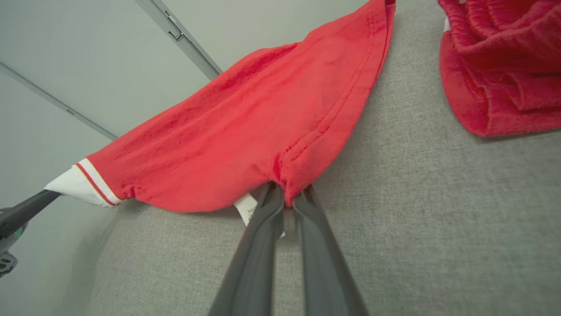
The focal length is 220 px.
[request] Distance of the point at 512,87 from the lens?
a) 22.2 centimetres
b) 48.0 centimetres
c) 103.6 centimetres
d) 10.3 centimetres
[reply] d)
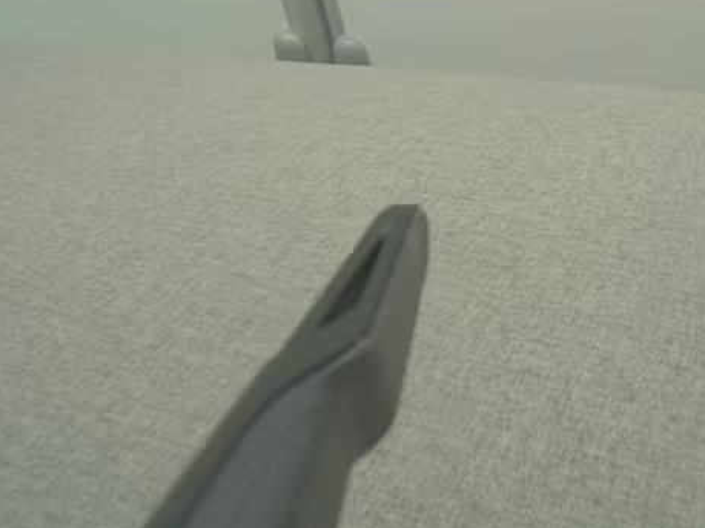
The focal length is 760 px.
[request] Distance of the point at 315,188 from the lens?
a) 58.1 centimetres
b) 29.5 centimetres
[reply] b)
